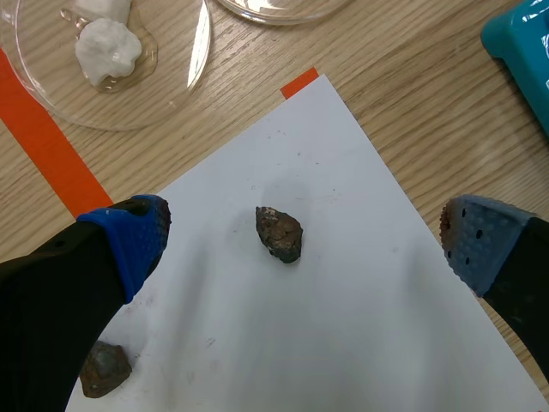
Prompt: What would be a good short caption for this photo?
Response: Gripper above brown rocks on paper

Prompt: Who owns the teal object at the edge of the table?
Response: The photo can't tell.

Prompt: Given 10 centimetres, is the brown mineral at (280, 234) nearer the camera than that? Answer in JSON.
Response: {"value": false}

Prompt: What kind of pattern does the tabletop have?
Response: It has a light wood-grain pattern with streaky lines.

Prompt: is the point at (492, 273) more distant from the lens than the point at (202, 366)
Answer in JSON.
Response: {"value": false}

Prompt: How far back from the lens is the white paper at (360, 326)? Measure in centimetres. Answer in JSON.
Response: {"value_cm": 16.5}

